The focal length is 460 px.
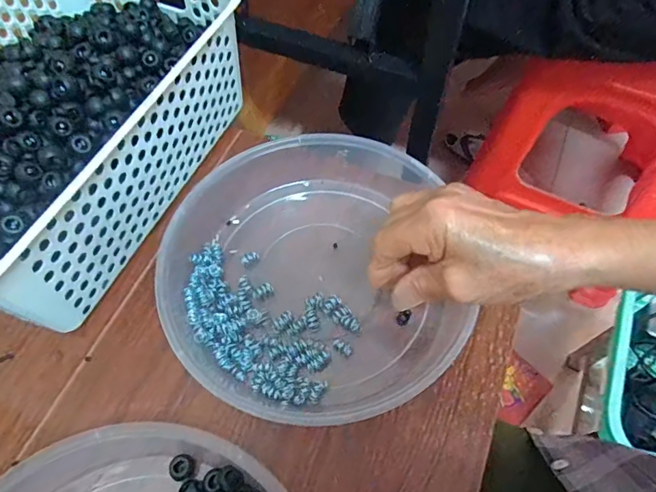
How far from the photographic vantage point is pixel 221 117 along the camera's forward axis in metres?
0.427

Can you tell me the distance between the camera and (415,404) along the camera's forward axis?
0.315 m

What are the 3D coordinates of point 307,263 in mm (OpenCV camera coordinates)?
(-16, 14, 376)

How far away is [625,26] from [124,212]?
1.877 feet

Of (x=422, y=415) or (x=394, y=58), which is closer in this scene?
(x=422, y=415)

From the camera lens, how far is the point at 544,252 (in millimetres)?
237

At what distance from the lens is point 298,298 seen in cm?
36.2

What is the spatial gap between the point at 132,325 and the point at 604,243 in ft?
1.045

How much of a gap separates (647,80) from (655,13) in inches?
4.03

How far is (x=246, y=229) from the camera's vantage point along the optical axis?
15.48 inches

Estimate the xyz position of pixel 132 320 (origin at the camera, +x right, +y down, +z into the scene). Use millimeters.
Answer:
(-149, 57, 350)

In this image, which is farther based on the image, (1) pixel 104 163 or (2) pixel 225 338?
(2) pixel 225 338

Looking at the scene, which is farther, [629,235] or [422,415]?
[422,415]

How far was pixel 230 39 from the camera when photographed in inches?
15.37

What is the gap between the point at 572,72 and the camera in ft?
2.008

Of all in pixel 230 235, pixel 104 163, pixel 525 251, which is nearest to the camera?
pixel 525 251

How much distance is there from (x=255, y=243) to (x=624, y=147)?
43.68 inches

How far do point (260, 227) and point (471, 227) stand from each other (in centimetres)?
20.5

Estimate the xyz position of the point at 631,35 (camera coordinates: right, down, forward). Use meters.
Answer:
(0.350, -0.243, 0.531)

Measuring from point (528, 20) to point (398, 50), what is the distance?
0.672ft

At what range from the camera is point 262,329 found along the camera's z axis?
34.0cm

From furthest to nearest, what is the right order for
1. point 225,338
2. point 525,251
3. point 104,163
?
point 225,338
point 104,163
point 525,251

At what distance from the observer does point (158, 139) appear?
1.133ft
